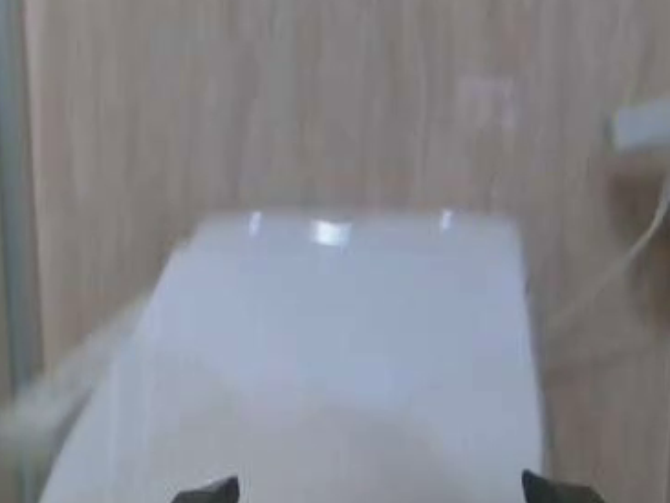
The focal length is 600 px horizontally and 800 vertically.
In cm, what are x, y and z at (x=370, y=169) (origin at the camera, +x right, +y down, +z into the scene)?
(6.0, -9.7, 95.9)

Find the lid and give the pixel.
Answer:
[337,359]

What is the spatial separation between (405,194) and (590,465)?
43.5 cm

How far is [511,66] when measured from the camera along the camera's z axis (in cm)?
92.5

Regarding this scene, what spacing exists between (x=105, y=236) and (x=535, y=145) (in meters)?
0.713

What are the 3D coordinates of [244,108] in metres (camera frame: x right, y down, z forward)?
(-0.143, -0.171, 0.981)

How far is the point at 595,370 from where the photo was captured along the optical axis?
3.007ft

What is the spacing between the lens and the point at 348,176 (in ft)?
3.164

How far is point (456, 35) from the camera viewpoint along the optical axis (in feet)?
3.047

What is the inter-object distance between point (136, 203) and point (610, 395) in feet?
2.641

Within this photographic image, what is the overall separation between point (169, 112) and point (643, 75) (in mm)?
741

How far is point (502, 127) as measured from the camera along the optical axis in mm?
931

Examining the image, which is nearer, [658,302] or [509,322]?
[509,322]

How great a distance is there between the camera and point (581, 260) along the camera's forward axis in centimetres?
92.4

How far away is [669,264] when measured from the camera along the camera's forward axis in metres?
0.885

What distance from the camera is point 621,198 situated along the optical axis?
906 mm

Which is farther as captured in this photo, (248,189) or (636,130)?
(248,189)
